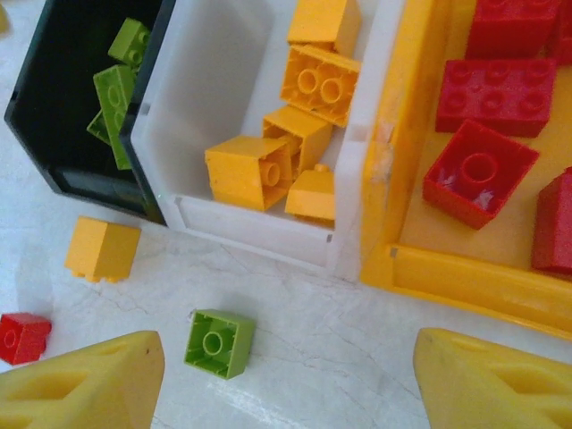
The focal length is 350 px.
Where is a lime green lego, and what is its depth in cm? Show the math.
Pixel: (221, 334)
Edges: (189, 337), (249, 350)
Apparent size = √((249 - 189)² + (350 - 337)²) = 61 px
Real size ≈ 3.6 cm
Depth = focal length · real size / apparent size = 350 · 3.6 / 61 = 20.7 cm
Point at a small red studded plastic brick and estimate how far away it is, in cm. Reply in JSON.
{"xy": [505, 94], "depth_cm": 16.6}
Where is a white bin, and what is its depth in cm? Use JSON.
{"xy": [215, 84], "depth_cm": 21.3}
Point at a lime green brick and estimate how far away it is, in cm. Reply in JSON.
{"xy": [128, 48], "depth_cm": 26.4}
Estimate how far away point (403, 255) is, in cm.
14.7
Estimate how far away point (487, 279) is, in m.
0.137
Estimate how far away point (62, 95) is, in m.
0.251
